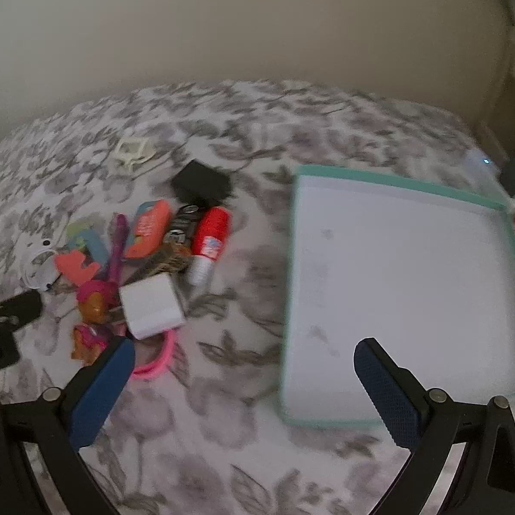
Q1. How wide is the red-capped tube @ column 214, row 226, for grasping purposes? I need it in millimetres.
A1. 28 millimetres.

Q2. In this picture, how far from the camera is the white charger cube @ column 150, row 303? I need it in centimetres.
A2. 18.7 centimetres.

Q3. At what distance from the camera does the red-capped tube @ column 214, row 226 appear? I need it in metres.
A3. 0.238 metres.

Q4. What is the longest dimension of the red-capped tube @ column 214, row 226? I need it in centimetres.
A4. 7.7 centimetres.

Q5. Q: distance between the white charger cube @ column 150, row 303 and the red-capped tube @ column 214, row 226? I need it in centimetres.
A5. 9.2 centimetres.

